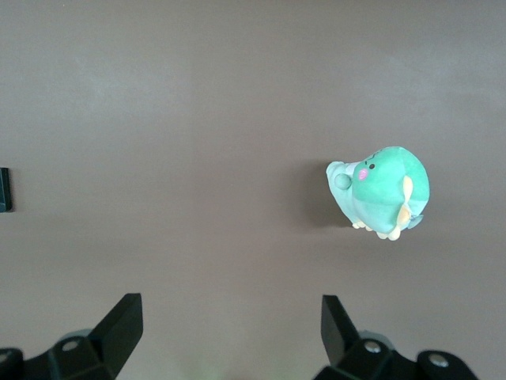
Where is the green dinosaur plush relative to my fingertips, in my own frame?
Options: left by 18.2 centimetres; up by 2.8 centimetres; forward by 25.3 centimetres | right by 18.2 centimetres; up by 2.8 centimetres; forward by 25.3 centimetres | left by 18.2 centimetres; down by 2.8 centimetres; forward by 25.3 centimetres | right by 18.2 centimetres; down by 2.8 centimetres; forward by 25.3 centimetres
right by 18.2 centimetres; up by 2.8 centimetres; forward by 25.3 centimetres

